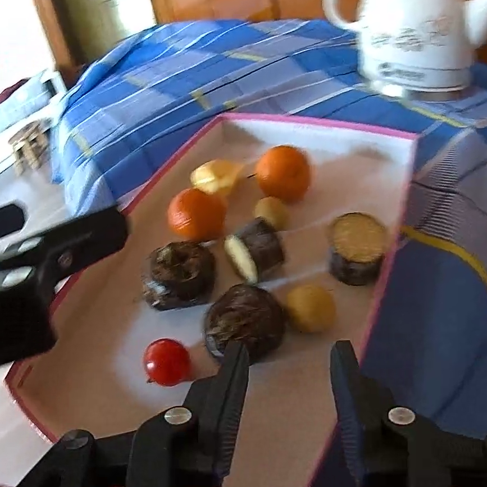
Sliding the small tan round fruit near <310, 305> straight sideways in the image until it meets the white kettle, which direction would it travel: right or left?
Right.
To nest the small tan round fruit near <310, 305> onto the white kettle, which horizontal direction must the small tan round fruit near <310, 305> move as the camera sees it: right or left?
Right.
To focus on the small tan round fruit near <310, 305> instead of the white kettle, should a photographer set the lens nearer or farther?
Nearer.
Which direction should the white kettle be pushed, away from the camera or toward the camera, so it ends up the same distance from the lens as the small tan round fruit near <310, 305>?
Toward the camera.
